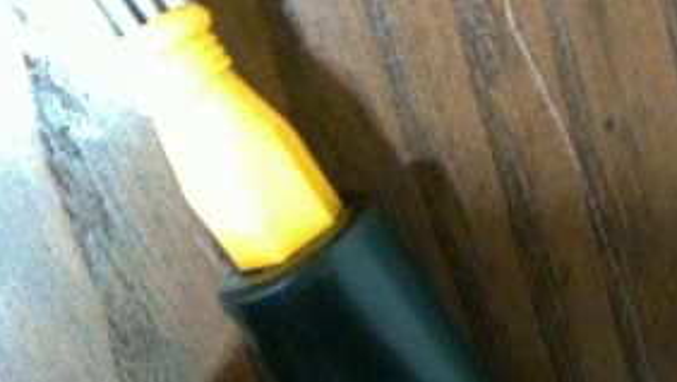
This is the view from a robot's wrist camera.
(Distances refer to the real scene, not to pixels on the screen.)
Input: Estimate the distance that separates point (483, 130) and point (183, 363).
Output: 4.5 centimeters
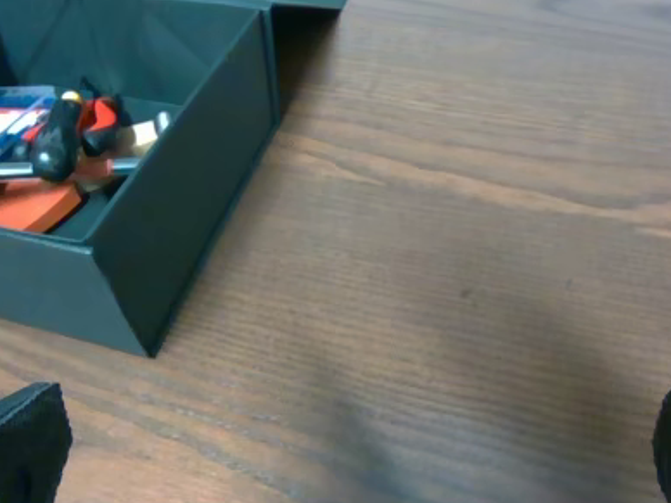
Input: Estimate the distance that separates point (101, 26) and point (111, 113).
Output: 6.4 centimeters
